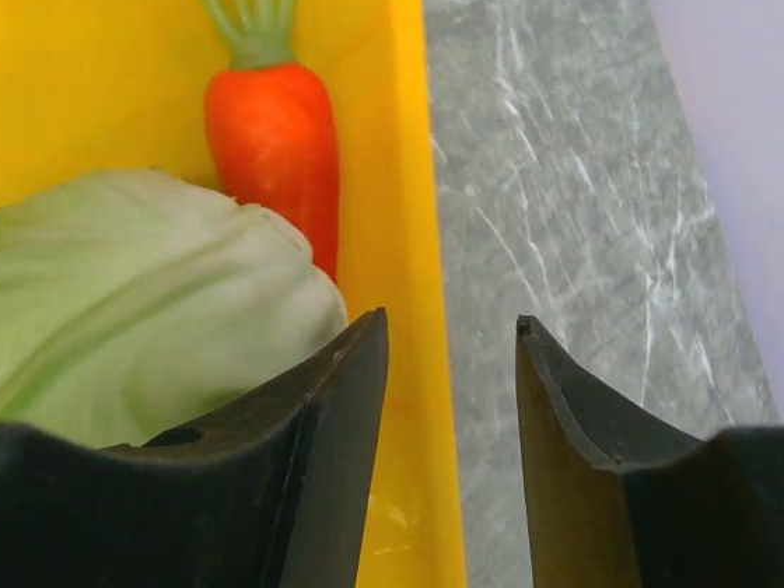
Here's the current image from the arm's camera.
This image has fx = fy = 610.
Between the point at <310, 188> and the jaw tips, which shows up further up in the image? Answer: The point at <310, 188> is further up in the image.
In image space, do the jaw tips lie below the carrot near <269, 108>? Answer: Yes.
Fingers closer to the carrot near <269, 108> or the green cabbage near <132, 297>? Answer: Go with the green cabbage.
